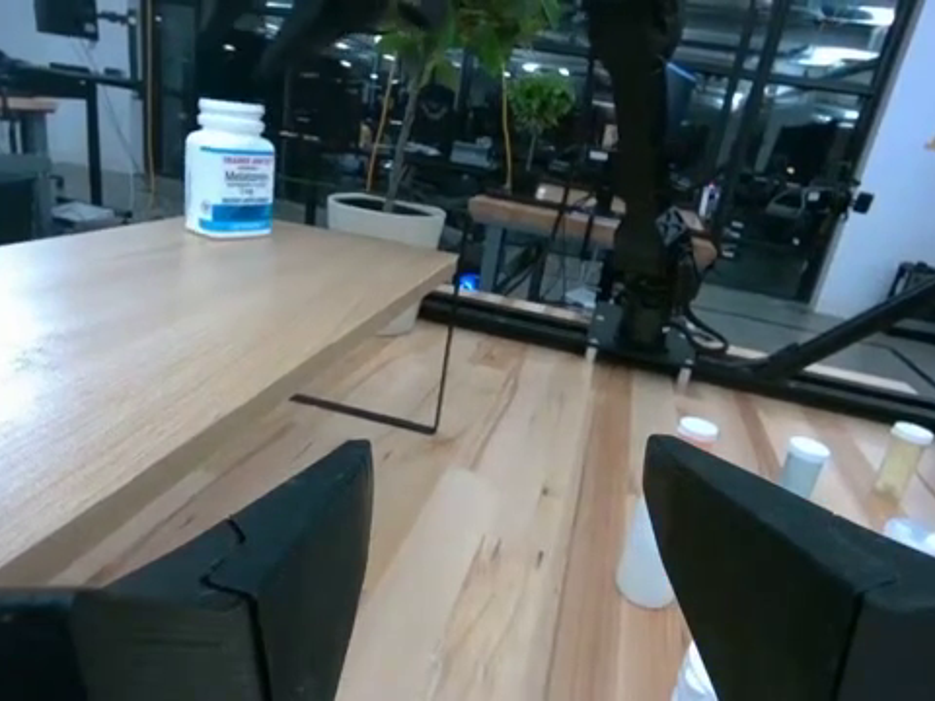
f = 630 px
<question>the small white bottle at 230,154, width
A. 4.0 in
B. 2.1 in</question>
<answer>B</answer>
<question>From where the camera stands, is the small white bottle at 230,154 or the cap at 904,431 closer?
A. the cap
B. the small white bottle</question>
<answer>B</answer>
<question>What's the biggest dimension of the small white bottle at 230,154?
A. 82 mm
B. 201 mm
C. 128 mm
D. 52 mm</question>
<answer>A</answer>
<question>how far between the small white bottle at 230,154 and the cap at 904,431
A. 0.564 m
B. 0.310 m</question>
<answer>A</answer>
